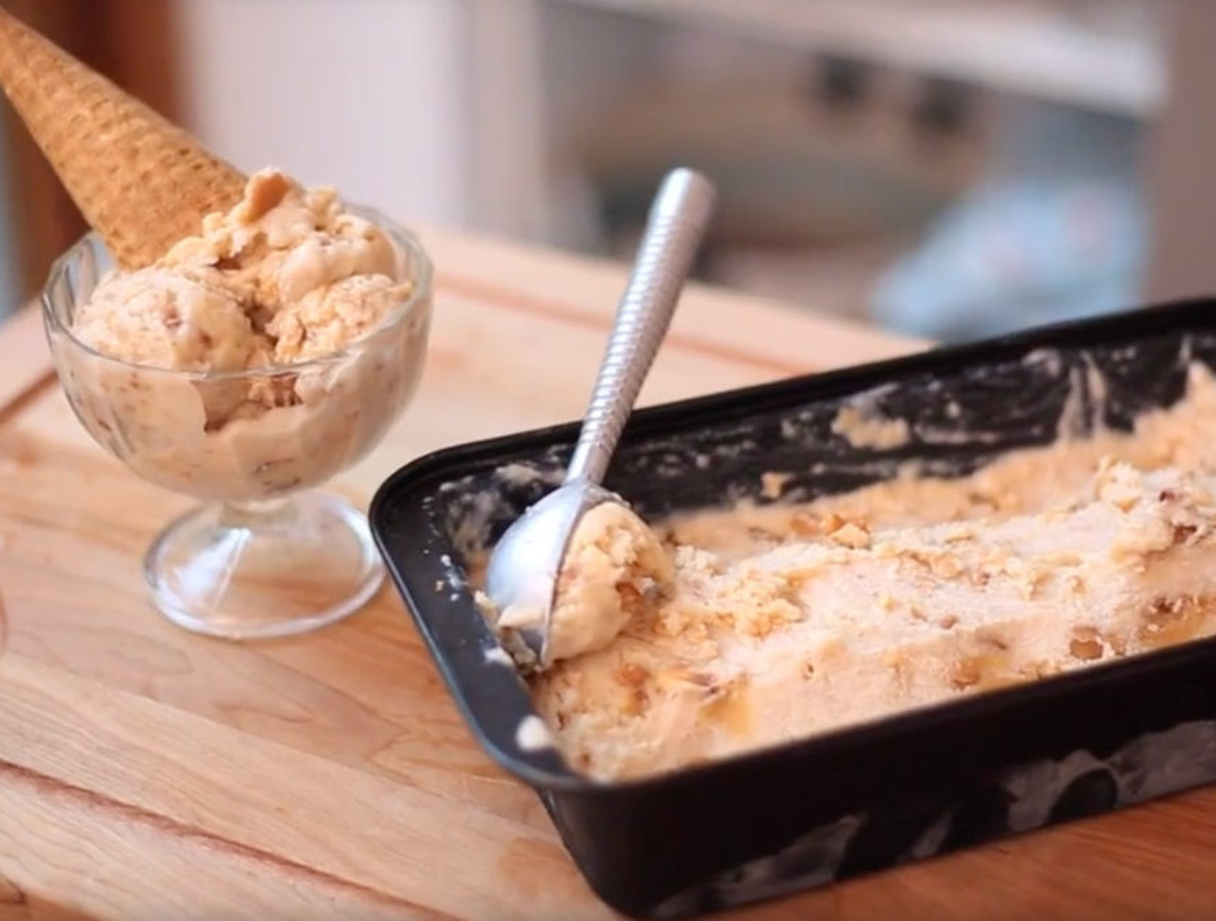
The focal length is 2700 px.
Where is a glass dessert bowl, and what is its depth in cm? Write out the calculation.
Position in the image: (247, 457)
Edge pixels: (88, 236), (358, 605)
Size in the image = sqrt((358 - 88)**2 + (605 - 236)**2) = 457 px
Real size ~ 12.6 cm
Distance from the camera = focal length * real size / size in the image = 2700 * 12.6 / 457 = 74.4 cm
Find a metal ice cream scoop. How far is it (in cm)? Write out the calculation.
Position in the image: (605, 411)
Edge pixels: (515, 632), (699, 173)
Size in the image = sqrt((699 - 515)**2 + (632 - 173)**2) = 495 px
Real size ~ 13.6 cm
Distance from the camera = focal length * real size / size in the image = 2700 * 13.6 / 495 = 74.2 cm
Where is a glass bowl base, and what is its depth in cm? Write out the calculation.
Position in the image: (264, 566)
Edge pixels: (146, 577), (378, 556)
Size in the image = sqrt((378 - 146)**2 + (577 - 556)**2) = 233 px
Real size ~ 6.8 cm
Distance from the camera = focal length * real size / size in the image = 2700 * 6.8 / 233 = 78.8 cm
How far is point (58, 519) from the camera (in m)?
0.809
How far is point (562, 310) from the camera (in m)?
0.922
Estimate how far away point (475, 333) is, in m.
0.909
